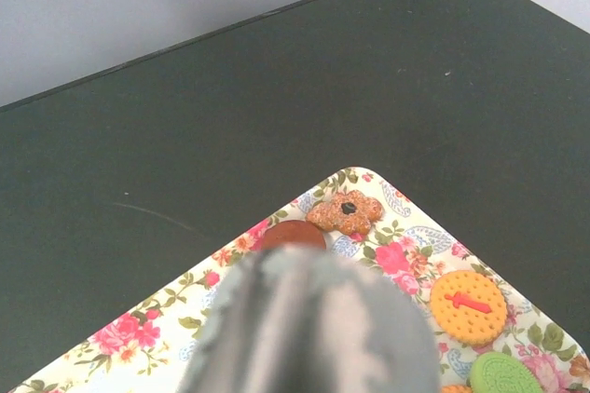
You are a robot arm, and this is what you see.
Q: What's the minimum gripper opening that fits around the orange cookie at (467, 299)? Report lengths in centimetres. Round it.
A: Probably around 5cm.
